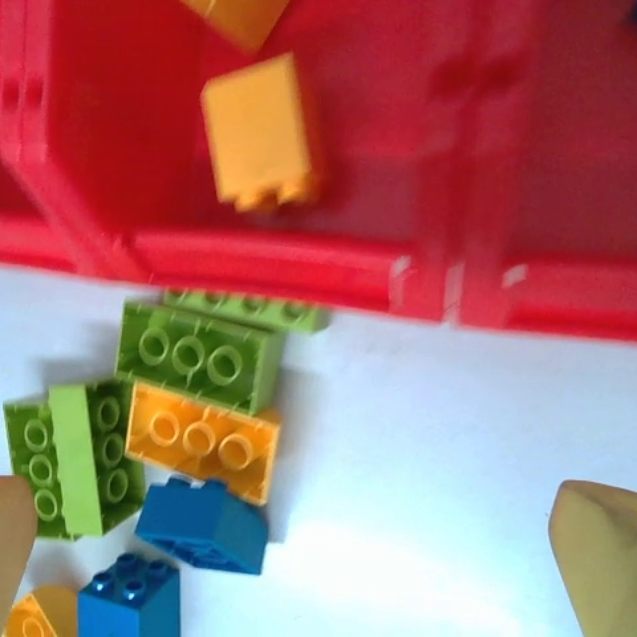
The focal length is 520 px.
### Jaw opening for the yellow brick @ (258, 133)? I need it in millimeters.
About 34 millimeters.

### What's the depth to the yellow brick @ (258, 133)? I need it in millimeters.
About 171 millimeters.

